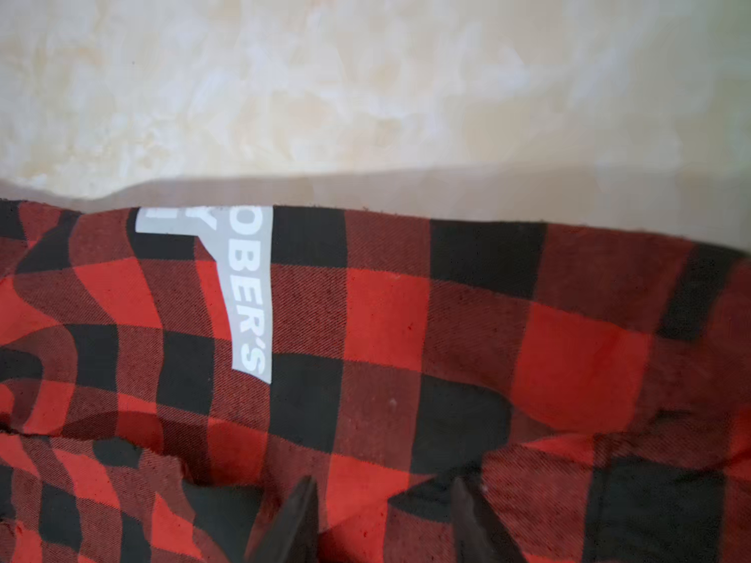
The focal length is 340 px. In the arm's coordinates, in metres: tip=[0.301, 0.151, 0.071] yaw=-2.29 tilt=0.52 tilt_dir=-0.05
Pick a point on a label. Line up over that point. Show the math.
Label: pixel (232, 229)
Spot straight below the gripper: (415, 428)
Gap right in the picture ≈ -0.079 m
Gap up in the picture ≈ 0.076 m
Picture right, in the arm's axes = (cos(yaw), sin(yaw)) = (cos(-2.29), sin(-2.29)) = (-0.659, -0.752)
Picture up, in the arm's axes = (-sin(yaw), cos(yaw)) = (0.752, -0.659)
Move = gap right × picture right + gap up × picture up = -0.079 × (-0.659, -0.752) + 0.076 × (0.752, -0.659) = (0.109, 0.009) m
Target = tip + move = (0.301, 0.151) + (0.109, 0.009) = (0.410, 0.160) m
Distance to move = √(0.109² + 0.009²) = 0.109 m
Lined up to begin with (within 0.02 m)? 0.109 ≥ 0.02, so no
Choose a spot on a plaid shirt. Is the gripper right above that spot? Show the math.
Plaid shirt: pixel (81, 422)
Spot straight below the gripper: (415, 428)
Gap right in the picture ≈ -0.211 m
Gap up in the picture ≈ -0.026 m
Picture right, in the arm's axes = (cos(yaw), sin(yaw)) = (cos(-2.29), sin(-2.29)) = (-0.659, -0.752)
Picture up, in the arm's axes = (-sin(yaw), cos(yaw)) = (0.752, -0.659)
Move = gap right × picture right + gap up × picture up = -0.211 × (-0.659, -0.752) + (-0.026) × (0.752, -0.659) = (0.119, 0.176) m
Target = tip + move = (0.301, 0.151) + (0.119, 0.176) = (0.420, 0.327) m
Distance to move = √(0.119² + 0.176²) = 0.212 m
Lined up (within 0.02 m)? 0.212 ≥ 0.02, so no
